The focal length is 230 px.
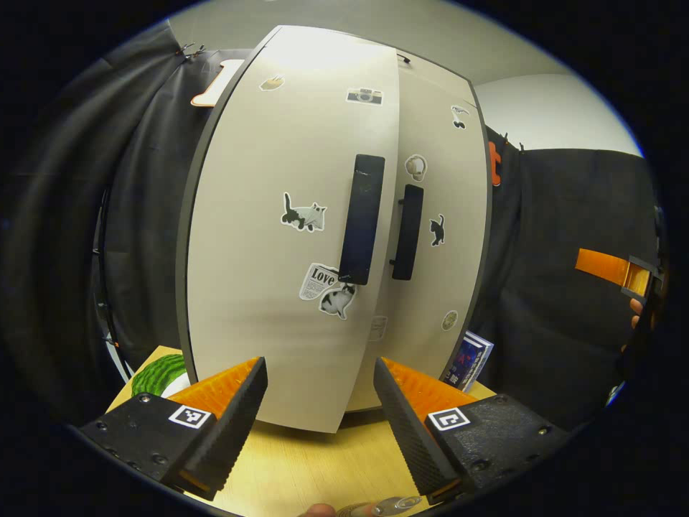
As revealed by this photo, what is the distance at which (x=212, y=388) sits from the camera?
8.4 centimetres

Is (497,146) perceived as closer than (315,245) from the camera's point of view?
No

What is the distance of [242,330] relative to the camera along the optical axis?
252 millimetres

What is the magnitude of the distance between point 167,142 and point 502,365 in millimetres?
1467

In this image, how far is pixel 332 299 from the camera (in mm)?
247

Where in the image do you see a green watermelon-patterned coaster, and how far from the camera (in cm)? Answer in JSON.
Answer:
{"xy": [160, 372], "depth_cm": 30.9}

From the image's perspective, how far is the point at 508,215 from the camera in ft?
2.198

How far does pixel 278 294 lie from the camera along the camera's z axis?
0.247m

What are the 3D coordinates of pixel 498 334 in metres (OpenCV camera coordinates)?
(0.616, 0.333, 0.711)

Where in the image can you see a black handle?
(361, 219)

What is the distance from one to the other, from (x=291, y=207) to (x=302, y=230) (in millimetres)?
32

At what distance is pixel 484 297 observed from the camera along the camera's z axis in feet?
2.390

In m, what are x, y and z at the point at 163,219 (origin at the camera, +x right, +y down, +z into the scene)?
(-0.517, -0.133, 0.502)

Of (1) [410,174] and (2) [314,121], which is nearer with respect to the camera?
(2) [314,121]

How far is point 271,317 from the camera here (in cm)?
25.0

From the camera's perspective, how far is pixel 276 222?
240mm

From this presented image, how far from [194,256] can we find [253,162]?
149 millimetres

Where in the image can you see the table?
[303, 470]

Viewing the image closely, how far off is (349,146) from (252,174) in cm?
11.6

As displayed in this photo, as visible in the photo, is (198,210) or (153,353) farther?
(153,353)
